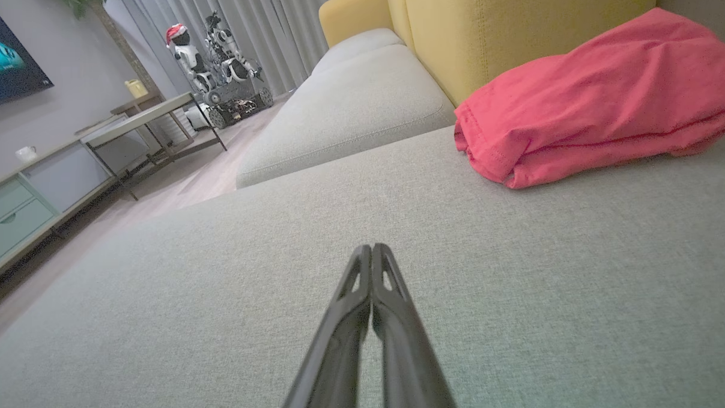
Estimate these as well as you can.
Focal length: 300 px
For this image, is the camera closer to the low table near (x=149, y=114) or not, when compared with the spot at (x=167, y=160)? Yes or no?

Yes.

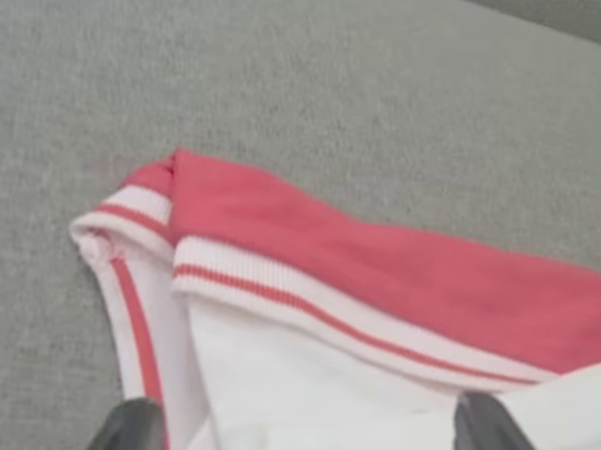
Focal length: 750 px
For this image, is the camera closer to the spot at (x=119, y=140) or not, when compared with the spot at (x=317, y=386)? Yes or no?

No.

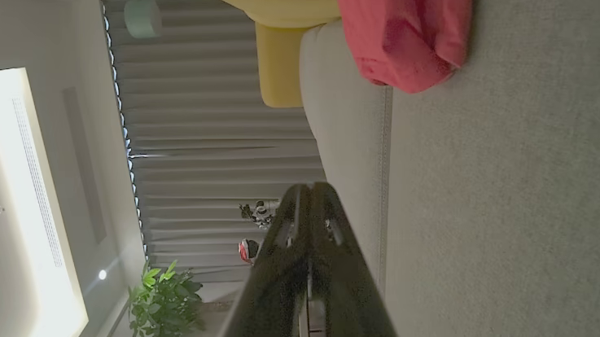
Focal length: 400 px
For this image, is the camera closer to the spot at (x=131, y=66) or not, when compared with the spot at (x=434, y=136)? Yes or no?

No.

